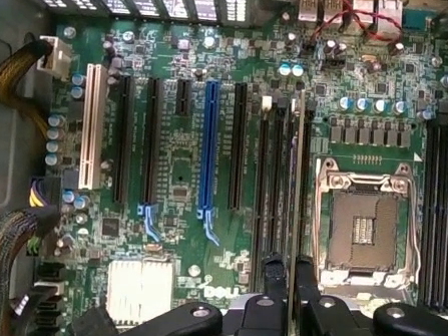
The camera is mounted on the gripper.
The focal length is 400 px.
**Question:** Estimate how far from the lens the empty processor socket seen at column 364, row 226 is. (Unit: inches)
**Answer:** Close to 11.1 inches.

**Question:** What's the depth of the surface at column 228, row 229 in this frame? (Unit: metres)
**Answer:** About 0.286 metres.

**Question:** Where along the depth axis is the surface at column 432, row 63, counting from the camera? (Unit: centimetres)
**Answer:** The camera is 28.1 centimetres from the surface at column 432, row 63.

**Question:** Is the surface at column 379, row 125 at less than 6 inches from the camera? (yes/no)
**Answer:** No

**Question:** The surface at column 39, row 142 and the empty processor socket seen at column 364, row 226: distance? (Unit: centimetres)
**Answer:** They're about 24.0 centimetres apart.

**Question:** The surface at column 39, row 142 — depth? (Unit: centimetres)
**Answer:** Around 28.8 centimetres.

